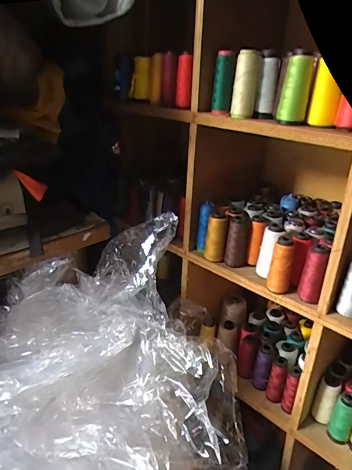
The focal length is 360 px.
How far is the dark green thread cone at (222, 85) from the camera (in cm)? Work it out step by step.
Endpoints: (227, 50), (220, 113)
True span ≈ 12.1 cm
Span in pixels = √((227 - 220)² + (113 - 50)²) = 63 px
Distance from the camera = focal length · true span / span in pixels = 360 · 12.1 / 63 = 69.1 cm
